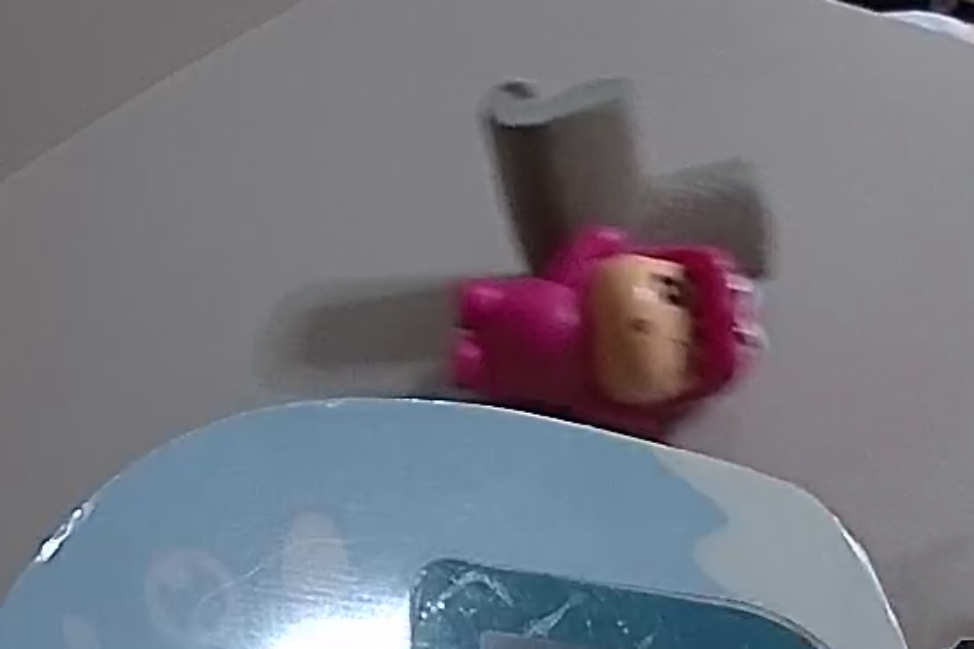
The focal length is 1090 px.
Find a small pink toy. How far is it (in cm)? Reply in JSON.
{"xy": [632, 332], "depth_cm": 22.2}
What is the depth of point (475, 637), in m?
0.09
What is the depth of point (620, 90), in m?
0.23
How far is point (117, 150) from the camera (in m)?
0.33
